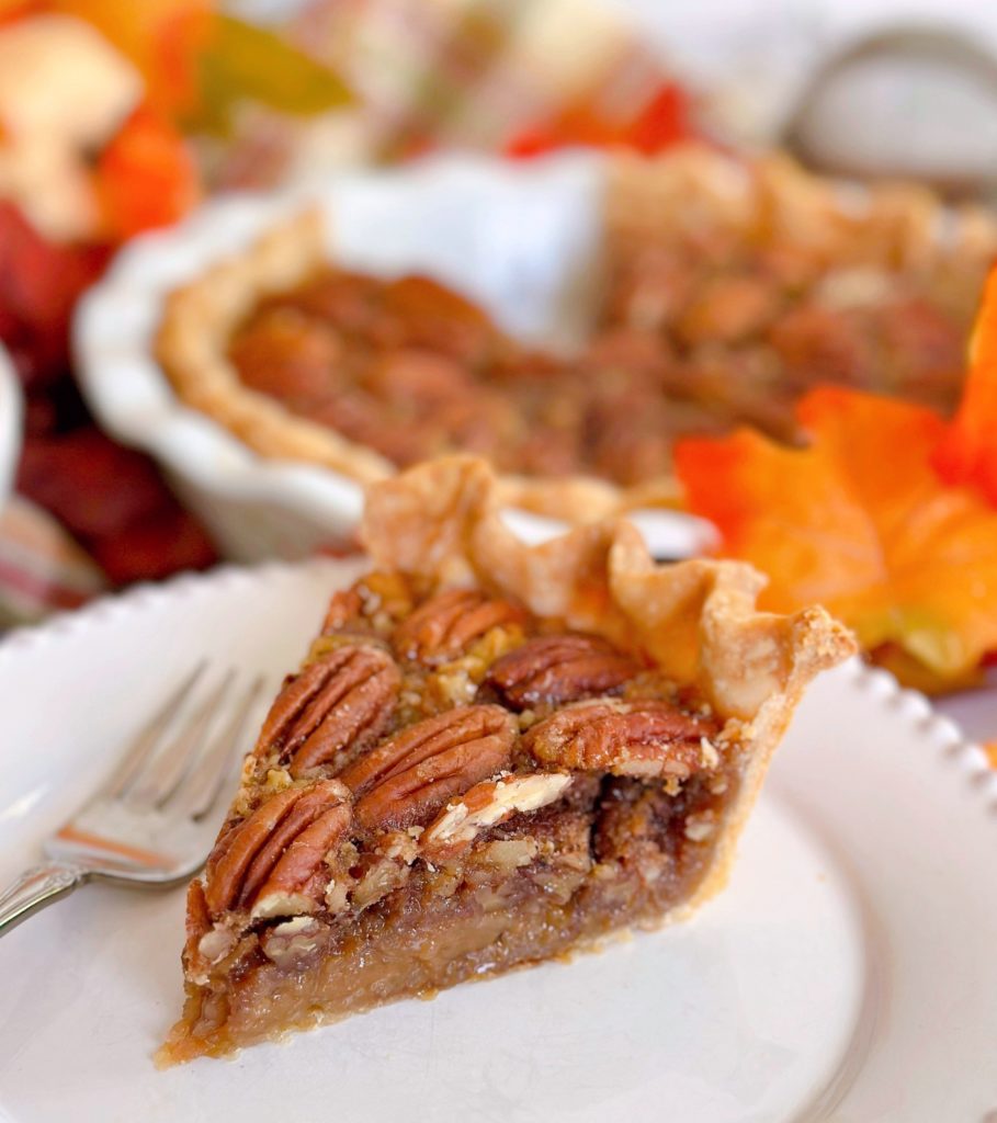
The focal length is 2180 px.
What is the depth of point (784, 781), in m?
0.368
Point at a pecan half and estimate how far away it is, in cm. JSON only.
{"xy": [624, 739], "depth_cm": 33.8}
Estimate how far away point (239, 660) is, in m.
0.388
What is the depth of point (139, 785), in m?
0.360
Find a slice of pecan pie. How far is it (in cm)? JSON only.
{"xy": [485, 766], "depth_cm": 33.6}
